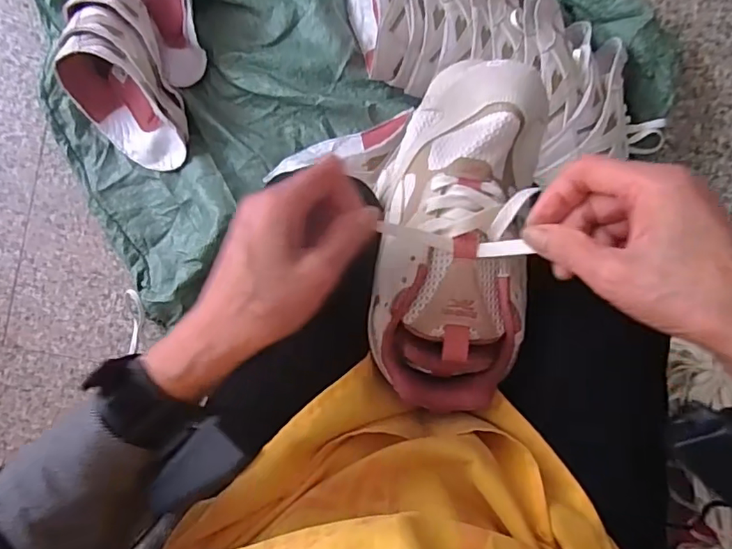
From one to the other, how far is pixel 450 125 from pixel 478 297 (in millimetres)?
124

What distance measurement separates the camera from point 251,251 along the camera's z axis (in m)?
0.26

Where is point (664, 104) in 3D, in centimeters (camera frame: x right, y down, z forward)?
(37.8, -21.8, 70.3)

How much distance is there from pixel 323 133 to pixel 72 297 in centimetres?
44.4

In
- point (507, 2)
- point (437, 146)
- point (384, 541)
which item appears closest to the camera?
point (384, 541)

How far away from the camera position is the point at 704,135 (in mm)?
754

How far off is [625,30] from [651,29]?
0.03 meters

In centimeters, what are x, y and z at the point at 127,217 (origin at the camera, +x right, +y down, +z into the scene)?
(-35.2, -8.4, 73.6)

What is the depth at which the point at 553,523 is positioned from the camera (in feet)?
1.07

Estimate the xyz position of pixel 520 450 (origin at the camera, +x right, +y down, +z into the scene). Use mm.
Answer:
(98, 113, 345)

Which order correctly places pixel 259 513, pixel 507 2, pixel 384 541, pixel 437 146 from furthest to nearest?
pixel 507 2 > pixel 437 146 > pixel 259 513 > pixel 384 541

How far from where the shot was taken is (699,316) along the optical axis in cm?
25.2

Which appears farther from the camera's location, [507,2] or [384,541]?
[507,2]

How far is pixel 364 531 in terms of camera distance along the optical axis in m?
0.23

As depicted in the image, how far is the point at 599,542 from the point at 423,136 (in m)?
0.28

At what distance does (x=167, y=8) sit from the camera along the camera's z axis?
2.406 ft

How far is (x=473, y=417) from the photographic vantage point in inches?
14.98

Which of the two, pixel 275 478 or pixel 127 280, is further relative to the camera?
pixel 127 280

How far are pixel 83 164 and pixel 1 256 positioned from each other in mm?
185

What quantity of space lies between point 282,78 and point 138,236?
12.25 inches

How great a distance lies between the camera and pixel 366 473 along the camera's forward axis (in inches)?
12.85

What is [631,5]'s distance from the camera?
0.71 m

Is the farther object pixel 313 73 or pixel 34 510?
pixel 313 73
